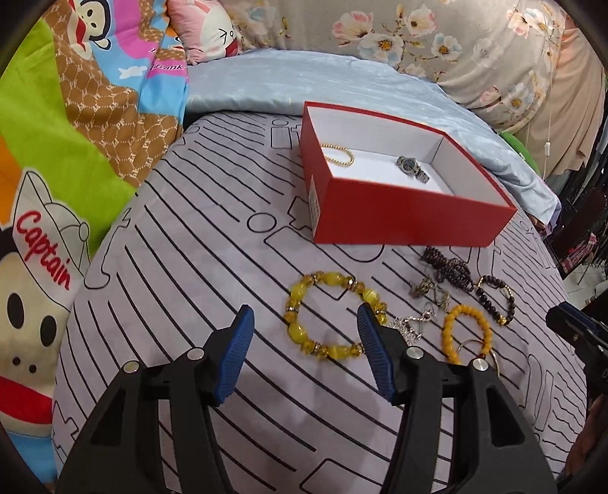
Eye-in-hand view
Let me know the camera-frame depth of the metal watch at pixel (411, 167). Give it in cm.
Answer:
about 28.8 cm
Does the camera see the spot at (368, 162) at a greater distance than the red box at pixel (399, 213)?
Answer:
yes
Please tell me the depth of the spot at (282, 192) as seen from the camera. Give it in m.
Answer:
about 0.231 m
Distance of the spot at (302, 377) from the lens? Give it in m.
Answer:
about 0.129 m
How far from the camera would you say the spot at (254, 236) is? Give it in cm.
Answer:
about 19.0 cm
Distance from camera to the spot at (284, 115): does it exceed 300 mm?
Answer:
yes
